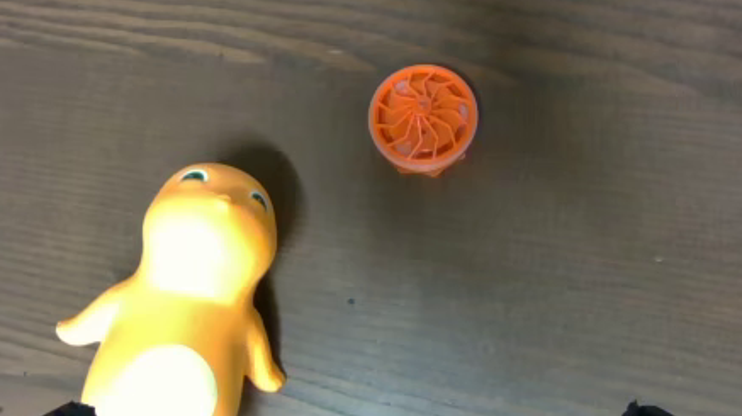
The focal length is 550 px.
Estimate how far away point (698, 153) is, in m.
0.264
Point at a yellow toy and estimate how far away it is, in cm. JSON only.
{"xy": [174, 321], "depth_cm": 22.9}
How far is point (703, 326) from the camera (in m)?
0.253
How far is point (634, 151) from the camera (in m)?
0.268
